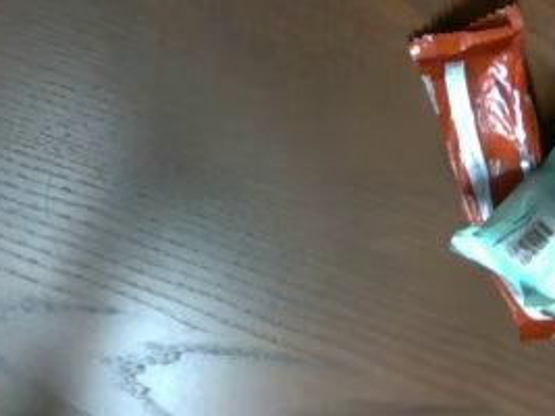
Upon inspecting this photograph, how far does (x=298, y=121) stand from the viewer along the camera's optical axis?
12.67 inches

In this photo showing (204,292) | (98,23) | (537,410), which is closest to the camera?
(98,23)

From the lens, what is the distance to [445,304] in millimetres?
367

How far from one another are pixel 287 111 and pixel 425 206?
0.285 feet

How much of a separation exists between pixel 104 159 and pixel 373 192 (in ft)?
0.433

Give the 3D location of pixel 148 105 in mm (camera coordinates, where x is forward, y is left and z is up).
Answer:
(312, 60, 48)

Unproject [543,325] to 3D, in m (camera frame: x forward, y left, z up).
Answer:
(0.359, -0.141, -0.062)

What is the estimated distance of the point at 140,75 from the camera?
0.307 metres

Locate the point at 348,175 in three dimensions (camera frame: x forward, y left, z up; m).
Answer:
(0.334, -0.035, 0.016)

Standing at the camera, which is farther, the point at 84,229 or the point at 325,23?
the point at 84,229

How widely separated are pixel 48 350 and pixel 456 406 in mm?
231

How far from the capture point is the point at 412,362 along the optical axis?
379 millimetres

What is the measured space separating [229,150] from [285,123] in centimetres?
3.0

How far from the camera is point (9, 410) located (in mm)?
368

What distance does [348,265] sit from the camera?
0.353m

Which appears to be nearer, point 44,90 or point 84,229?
point 44,90

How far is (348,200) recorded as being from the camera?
33.9cm

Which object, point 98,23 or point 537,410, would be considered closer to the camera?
point 98,23

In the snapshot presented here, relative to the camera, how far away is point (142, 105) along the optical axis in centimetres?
31.2

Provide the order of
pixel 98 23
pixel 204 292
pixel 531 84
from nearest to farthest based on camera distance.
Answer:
1. pixel 98 23
2. pixel 531 84
3. pixel 204 292

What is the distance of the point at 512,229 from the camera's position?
0.982 feet

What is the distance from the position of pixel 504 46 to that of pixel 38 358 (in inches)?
11.01
